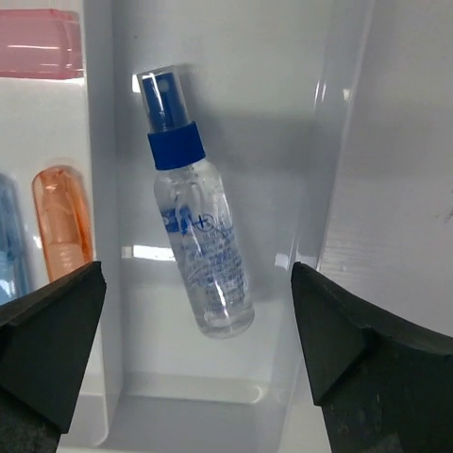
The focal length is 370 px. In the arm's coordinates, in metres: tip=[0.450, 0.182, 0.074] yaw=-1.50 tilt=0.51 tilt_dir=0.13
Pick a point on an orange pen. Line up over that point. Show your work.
Orange pen: at (58, 195)
Where the gripper would land: (201, 240)
Offset right in the image ≈ -0.069 m
Offset up in the image ≈ 0.020 m
Image right, in the arm's axes = (cos(yaw), sin(yaw)) = (cos(-1.50), sin(-1.50)) = (0.071, -0.997)
Image up, in the arm's axes = (-sin(yaw), cos(yaw)) = (0.997, 0.071)
Move = offset right · image right + offset up · image up = -0.069 · (0.071, -0.997) + 0.020 · (0.997, 0.071) = (0.015, 0.070) m
New position = tip + move = (0.450, 0.182) + (0.015, 0.070) = (0.465, 0.252) m
Length of the move = √(0.015² + 0.070²) = 0.072 m
Lined up to begin with (within 0.02 m)? 0.072 ≥ 0.02, so no
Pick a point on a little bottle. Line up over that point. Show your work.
Little bottle: at (189, 189)
Where the gripper would land: (201, 240)
Offset right in the image ≈ -0.005 m
Offset up in the image ≈ 0.025 m
Image right, in the arm's axes = (cos(yaw), sin(yaw)) = (cos(-1.50), sin(-1.50)) = (0.071, -0.997)
Image up, in the arm's axes = (-sin(yaw), cos(yaw)) = (0.997, 0.071)
Move = offset right · image right + offset up · image up = -0.005 · (0.071, -0.997) + 0.025 · (0.997, 0.071) = (0.025, 0.007) m
New position = tip + move = (0.450, 0.182) + (0.025, 0.007) = (0.475, 0.189) m
Length of the move = √(0.025² + 0.007²) = 0.026 m
Lined up to begin with (within 0.02 m)? 0.026 ≥ 0.02, so no
